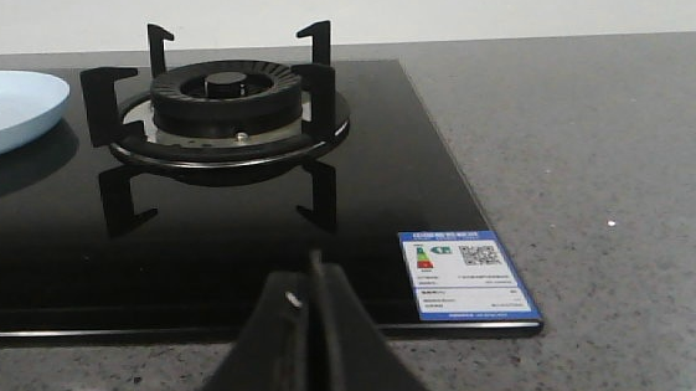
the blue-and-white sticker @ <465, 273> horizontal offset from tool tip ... Right: 7 cm.
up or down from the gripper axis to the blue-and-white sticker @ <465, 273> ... Down.
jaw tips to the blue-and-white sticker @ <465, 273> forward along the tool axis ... 13 cm.
